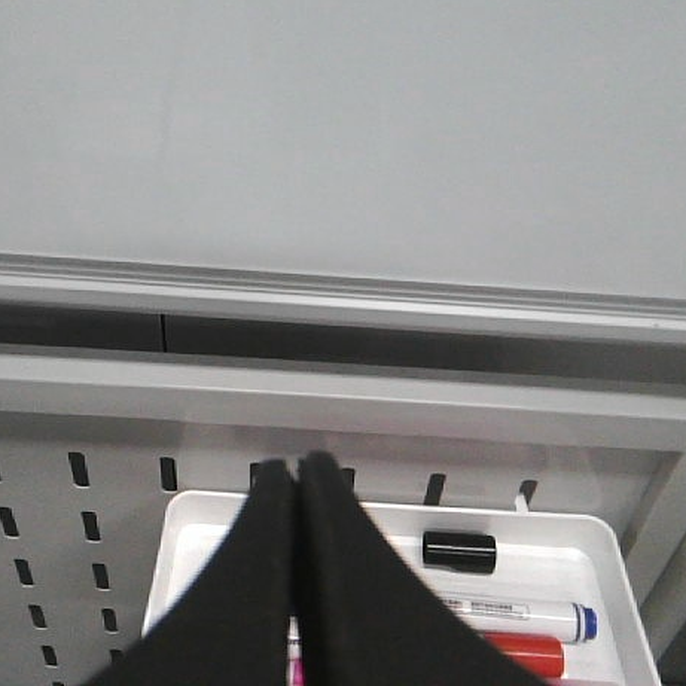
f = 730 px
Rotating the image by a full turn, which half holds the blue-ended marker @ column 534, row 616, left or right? right
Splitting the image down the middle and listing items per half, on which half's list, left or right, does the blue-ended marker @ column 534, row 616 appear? right
